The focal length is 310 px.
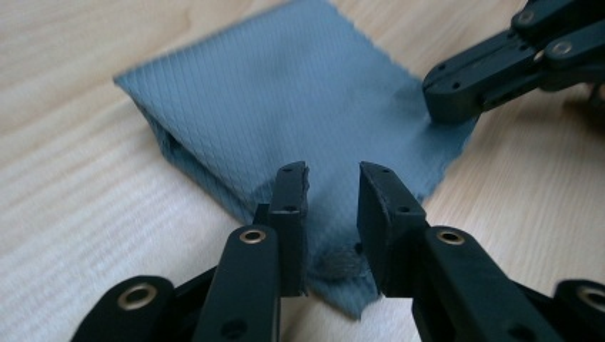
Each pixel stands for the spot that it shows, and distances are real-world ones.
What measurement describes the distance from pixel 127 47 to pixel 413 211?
14.6cm

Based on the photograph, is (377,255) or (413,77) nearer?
(377,255)

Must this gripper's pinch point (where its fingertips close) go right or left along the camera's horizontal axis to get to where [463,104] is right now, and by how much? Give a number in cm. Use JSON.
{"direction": "right", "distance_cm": 5.4}

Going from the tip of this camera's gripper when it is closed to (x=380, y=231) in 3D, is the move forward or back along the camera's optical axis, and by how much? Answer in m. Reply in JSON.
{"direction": "back", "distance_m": 0.038}

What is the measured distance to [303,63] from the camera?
14.9 centimetres

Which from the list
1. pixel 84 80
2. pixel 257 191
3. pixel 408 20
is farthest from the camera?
pixel 408 20

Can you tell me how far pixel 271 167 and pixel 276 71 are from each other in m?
0.055

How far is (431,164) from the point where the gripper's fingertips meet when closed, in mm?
55

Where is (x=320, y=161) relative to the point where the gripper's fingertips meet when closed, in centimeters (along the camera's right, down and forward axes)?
(-0.3, -1.0, 0.6)

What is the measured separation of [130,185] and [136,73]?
4.1 centimetres

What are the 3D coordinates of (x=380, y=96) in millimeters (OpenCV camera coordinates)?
(40, -38, 157)

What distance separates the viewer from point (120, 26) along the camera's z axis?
0.490 feet

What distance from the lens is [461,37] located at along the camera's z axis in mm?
207

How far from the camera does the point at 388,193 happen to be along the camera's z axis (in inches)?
3.08

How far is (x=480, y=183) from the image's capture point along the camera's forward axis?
14.7cm

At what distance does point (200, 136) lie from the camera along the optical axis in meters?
0.114

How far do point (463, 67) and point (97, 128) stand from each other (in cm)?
14.8

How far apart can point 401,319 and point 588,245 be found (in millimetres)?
104

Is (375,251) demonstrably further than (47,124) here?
No

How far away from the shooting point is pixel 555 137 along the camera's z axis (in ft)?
0.579

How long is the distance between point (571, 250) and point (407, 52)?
0.131m

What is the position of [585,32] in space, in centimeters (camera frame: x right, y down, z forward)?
(9.8, -4.8, 10.6)

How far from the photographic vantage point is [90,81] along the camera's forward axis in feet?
0.429

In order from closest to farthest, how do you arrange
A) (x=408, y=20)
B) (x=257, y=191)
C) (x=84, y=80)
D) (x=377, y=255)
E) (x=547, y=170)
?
(x=377, y=255) → (x=257, y=191) → (x=84, y=80) → (x=547, y=170) → (x=408, y=20)

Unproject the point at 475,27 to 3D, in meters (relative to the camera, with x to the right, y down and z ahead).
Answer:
(0.124, -0.102, 0.218)

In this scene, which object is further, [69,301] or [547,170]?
[547,170]

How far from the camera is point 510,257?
129mm
